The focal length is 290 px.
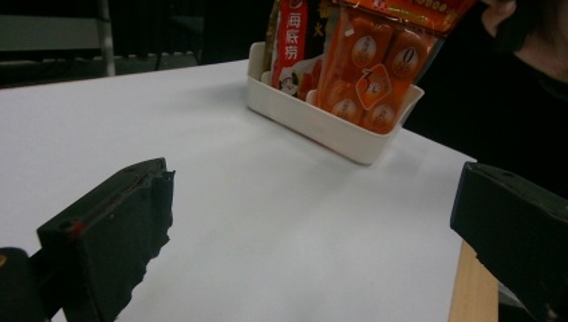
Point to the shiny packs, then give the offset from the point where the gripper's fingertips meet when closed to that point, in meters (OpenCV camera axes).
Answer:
[365, 67], offset (0.084, -0.116, 0.224)

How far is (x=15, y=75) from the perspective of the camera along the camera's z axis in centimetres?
160.1

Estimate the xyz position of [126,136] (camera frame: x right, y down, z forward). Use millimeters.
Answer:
(-173, -28, 318)

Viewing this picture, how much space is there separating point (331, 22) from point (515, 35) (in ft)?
0.657

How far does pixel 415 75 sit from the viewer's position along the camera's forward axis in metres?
0.321

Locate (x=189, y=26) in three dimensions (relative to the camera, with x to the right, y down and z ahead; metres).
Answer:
(-0.525, -0.750, 1.606)

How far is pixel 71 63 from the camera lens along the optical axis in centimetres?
188.9

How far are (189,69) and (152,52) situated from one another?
6.963 ft

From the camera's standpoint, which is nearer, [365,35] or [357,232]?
[357,232]

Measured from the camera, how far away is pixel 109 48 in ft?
5.143

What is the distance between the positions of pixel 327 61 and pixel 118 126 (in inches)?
10.16

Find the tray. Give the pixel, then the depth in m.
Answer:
[315,121], 0.385 m

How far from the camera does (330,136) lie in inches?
15.09

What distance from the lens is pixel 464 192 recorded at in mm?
84

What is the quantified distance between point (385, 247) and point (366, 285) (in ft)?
0.171

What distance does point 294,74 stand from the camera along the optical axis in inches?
15.92

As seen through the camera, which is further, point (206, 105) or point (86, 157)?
point (206, 105)

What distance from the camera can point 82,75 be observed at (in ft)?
5.877

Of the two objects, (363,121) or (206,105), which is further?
(206,105)
